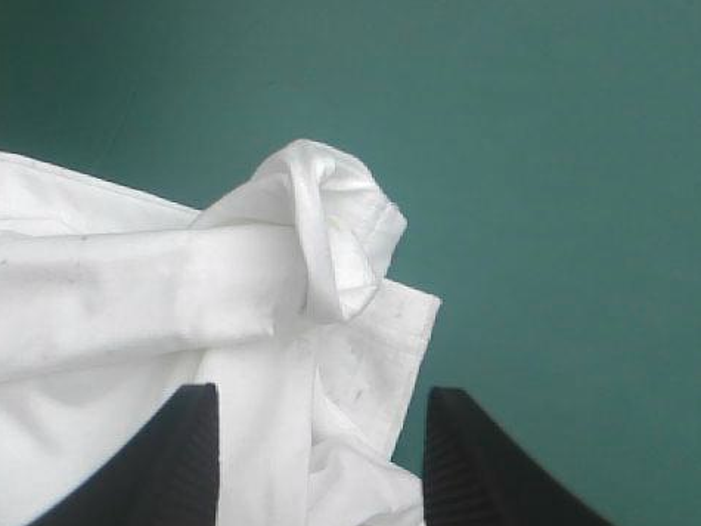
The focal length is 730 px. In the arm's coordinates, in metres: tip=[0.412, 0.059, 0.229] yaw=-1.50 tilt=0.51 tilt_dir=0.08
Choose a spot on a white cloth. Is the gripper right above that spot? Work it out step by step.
White cloth: pixel (31, 302)
Where the gripper would land: (315, 395)
Gap right in the image ≈ -0.098 m
Gap up in the image ≈ 0.030 m
Image right, in the arm's axes = (cos(yaw), sin(yaw)) = (cos(-1.50), sin(-1.50)) = (0.071, -0.997)
Image up, in the arm's axes = (-sin(yaw), cos(yaw)) = (0.997, 0.071)
Move = gap right · image right + gap up · image up = -0.098 · (0.071, -0.997) + 0.030 · (0.997, 0.071) = (0.023, 0.100) m
Goal = tip + move = (0.412, 0.059) + (0.023, 0.100) = (0.435, 0.159) m
Length of the move = √(0.023² + 0.100²) = 0.103 m
Lined up (within 0.02 m)? 0.103 ≥ 0.02, so no
